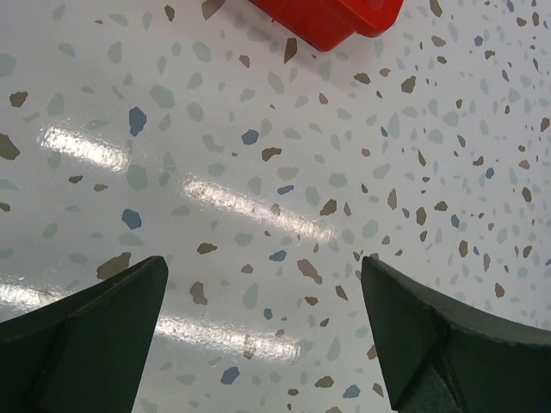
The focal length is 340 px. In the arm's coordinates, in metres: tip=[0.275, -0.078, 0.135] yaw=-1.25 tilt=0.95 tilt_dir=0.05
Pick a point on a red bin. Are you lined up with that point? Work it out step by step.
Red bin: at (324, 21)
Spot straight below the gripper: (211, 248)
Offset right in the picture: about 0.078 m
Offset up in the picture: about 0.182 m
Picture right, in the arm's axes = (cos(yaw), sin(yaw)) = (cos(-1.25), sin(-1.25)) = (0.315, -0.949)
Picture up, in the arm's axes = (-sin(yaw), cos(yaw)) = (0.949, 0.315)
Move = offset right * picture right + offset up * picture up = 0.078 * (0.315, -0.949) + 0.182 * (0.949, 0.315) = (0.197, -0.017) m
Target = tip + move = (0.275, -0.078) + (0.197, -0.017) = (0.472, -0.095) m
Length of the move = sqrt(0.197^2 + (-0.017)^2) = 0.198 m
Lined up (within 0.02 m)? 0.198 >= 0.02, so no
